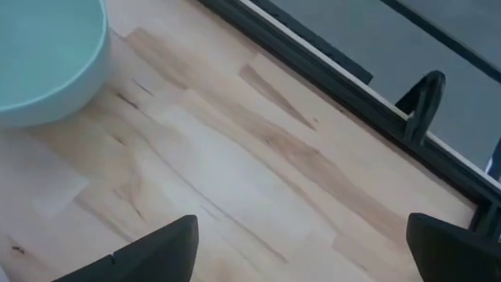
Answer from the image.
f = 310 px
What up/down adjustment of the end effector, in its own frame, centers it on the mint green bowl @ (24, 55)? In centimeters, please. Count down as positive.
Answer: -5.6
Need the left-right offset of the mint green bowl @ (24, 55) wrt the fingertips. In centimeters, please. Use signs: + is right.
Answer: -25.3
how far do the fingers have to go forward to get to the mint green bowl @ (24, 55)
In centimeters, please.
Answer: 22.1
